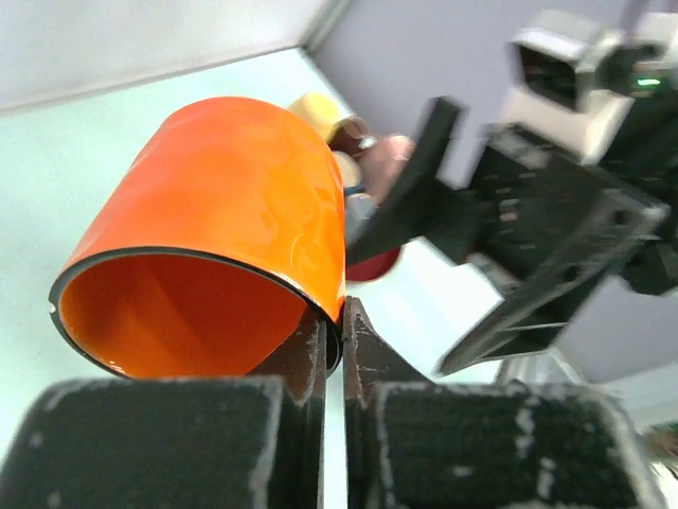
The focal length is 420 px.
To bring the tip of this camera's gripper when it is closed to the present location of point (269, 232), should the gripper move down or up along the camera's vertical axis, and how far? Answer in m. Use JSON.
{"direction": "up", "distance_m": 0.025}

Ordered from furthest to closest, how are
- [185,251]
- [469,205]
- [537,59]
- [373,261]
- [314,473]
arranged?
[373,261] > [469,205] > [537,59] > [185,251] > [314,473]

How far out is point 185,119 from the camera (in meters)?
0.149

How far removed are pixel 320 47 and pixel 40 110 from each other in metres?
0.557

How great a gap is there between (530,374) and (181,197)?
0.824 meters

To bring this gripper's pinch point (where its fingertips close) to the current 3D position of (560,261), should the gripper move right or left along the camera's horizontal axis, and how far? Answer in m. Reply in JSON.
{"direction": "right", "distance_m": 0.111}

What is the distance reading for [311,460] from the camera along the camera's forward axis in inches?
2.23

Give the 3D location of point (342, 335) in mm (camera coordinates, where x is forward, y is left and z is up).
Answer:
(106, 0, -20)

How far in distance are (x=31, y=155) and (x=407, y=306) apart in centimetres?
53.1

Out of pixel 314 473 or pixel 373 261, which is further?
pixel 373 261

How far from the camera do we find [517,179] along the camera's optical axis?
0.794 ft

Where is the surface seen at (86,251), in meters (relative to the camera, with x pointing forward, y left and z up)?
(0.108, 0.068, 0.002)

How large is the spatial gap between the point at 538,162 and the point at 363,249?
0.379 ft

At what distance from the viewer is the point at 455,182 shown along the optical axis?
84.6 cm

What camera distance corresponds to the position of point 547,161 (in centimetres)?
22.5

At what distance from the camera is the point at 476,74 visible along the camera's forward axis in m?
0.731

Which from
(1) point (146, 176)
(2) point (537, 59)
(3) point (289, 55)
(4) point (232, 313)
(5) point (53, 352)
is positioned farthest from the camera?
(3) point (289, 55)

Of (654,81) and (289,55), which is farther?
(289,55)

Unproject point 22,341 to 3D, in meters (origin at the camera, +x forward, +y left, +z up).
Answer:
(0.361, 0.282, -0.074)

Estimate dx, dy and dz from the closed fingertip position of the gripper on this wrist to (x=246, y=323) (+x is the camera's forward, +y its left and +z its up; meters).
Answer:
(0.021, 0.038, -0.010)

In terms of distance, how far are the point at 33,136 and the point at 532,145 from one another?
1.606 feet

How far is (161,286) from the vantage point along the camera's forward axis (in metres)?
0.164

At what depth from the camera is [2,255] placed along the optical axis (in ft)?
1.242

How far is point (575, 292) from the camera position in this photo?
0.733 ft

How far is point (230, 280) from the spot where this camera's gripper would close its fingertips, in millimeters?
54

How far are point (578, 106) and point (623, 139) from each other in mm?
58

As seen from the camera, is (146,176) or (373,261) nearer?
(146,176)
